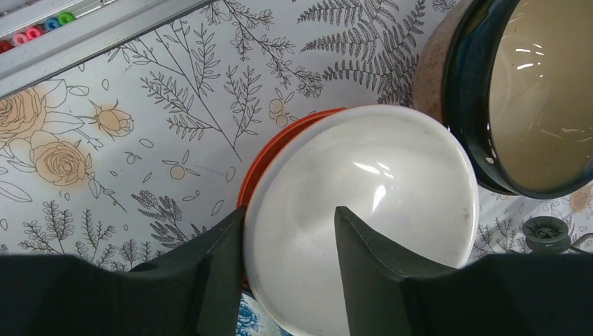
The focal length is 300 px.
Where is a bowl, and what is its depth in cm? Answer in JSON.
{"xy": [377, 161], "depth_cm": 15.2}
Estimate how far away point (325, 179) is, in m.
0.152
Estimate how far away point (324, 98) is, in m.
0.207
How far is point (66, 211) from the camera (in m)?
0.182
